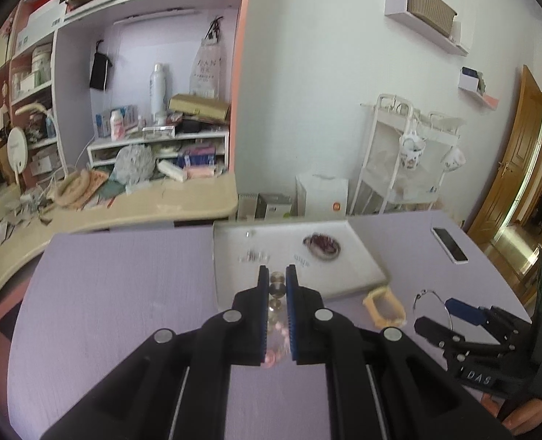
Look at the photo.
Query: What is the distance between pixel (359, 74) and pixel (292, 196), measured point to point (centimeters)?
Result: 65.1 centimeters
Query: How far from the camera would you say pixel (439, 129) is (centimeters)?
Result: 63.5 centimeters
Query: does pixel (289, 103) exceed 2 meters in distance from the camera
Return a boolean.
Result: false
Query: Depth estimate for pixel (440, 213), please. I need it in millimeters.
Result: 614 millimeters
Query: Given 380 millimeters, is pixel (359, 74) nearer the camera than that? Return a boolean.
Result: false
